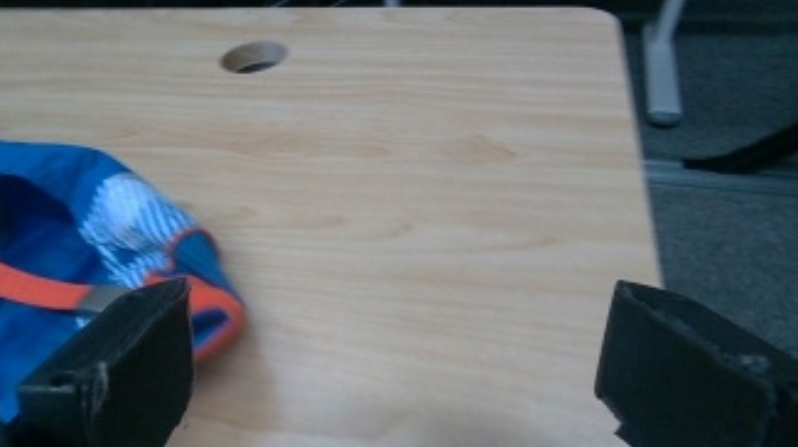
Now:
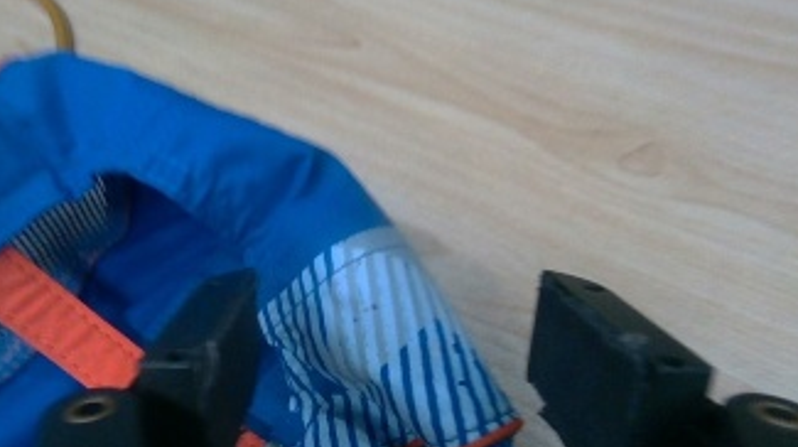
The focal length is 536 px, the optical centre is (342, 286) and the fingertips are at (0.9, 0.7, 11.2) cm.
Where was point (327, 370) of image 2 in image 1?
[118, 239]
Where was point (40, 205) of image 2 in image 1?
out of view
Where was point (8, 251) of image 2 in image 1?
out of view
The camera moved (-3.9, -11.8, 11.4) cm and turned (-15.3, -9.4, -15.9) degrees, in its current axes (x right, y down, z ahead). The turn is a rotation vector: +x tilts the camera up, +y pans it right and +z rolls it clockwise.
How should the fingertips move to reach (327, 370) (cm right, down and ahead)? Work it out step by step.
Match in image 1: (118, 239)
Lens distortion: small
Without the rotation = (118, 239) rotated by (15.3, 9.4, 15.9) degrees = (244, 45)
Parallax in y = 45 - 370 = -325 px
Pixels from centre = 45 - 286 = -241 px
Depth = (focal length · move down - pixels from centre · move ahead) / parallax = (536 · (-11.8) - (-241) · 11.4) / (-325) = (-6324.8 - (-2747.4)) / (-325) = -3577.4 / (-325) = 11.0 cm
Right of the camera = (x - centre x) · depth / focal length = (327 - 342) · 11.0 / 536 = -0.3 cm
Down from the camera = (y - centre y) · depth / focal length = (370 - 286) · 11.0 / 536 = 1.7 cm
Offset = (right, down, depth) - fingertips = (-0.3, 1.7, 11.0) - (0.9, 0.7, 11.2) = (-1.2, 1.0, -0.2) cm
Between the fingers? yes
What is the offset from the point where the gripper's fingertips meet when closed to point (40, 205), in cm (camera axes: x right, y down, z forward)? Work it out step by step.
Match in image 1: out of view, so can't triangulate
Depth ≈ 11.9 cm
Right of the camera = (x - centre x) · depth / focal length = (40 - 342) · 11.9 / 536 = -6.7 cm
Down from the camera = (y - centre y) · depth / focal length = (205 - 286) · 11.9 / 536 = -1.8 cm
Offset = (right, down, depth) - fingertips = (-6.7, -1.8, 11.9) - (0.9, 0.7, 11.2) = (-7.6, -2.5, 0.7) cm
Between the fingers? no
